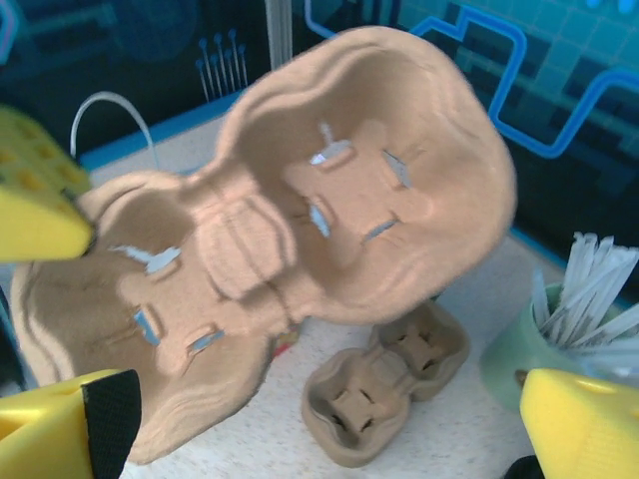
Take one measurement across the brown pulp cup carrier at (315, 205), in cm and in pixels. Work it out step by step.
Actual size ~ 20.9 cm
Opposite edges: (36, 375), (480, 106)
Apparent size = sqrt((480 - 36)**2 + (375 - 106)**2) = 519 px
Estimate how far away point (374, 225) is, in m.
0.184
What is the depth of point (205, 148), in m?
0.815
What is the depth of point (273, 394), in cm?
51.1
